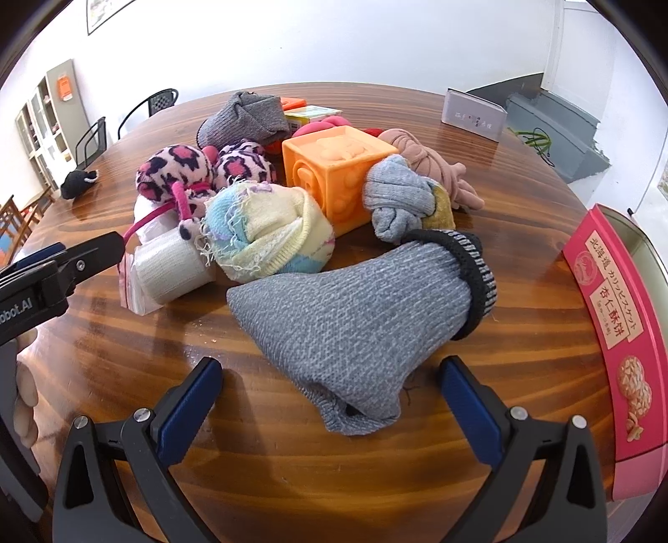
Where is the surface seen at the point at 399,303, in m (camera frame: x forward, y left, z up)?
(0.081, -0.023, -0.006)

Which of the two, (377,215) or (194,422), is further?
(377,215)

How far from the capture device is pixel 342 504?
7.7 centimetres

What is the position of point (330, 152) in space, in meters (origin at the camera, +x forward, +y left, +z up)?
(0.136, -0.001, 0.077)

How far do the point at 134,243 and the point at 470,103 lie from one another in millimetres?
481

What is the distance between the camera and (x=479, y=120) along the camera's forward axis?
299mm

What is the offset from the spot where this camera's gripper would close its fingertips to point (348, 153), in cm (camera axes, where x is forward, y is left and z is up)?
(0.4, -1.1, 11.2)

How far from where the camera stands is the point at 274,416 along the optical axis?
101 millimetres

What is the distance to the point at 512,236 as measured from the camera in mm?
170

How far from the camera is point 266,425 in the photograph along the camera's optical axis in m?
0.10

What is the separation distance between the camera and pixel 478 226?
0.572 ft

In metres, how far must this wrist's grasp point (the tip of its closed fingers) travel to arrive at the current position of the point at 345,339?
0.06

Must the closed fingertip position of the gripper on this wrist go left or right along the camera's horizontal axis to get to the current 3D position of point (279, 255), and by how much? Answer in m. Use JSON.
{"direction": "left", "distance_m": 0.023}

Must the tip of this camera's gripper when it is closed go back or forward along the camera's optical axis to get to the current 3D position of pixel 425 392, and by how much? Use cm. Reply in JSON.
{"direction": "back", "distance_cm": 2.3}

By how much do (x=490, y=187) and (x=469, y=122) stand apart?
0.20 meters

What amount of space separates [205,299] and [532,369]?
196mm

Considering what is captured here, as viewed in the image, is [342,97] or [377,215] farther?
[342,97]

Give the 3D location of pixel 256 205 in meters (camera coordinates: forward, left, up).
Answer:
(0.107, 0.032, 0.036)

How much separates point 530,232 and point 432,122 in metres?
0.27

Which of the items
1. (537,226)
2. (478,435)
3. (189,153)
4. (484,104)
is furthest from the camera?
(484,104)

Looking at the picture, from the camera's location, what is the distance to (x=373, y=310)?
79 mm

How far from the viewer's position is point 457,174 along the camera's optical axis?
17.0 centimetres

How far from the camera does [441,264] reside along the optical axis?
0.09 m

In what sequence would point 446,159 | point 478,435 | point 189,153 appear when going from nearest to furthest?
point 478,435, point 189,153, point 446,159

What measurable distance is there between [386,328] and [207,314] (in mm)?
102

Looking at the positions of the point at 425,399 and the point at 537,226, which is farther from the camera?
the point at 537,226

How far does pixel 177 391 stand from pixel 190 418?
1.1 cm
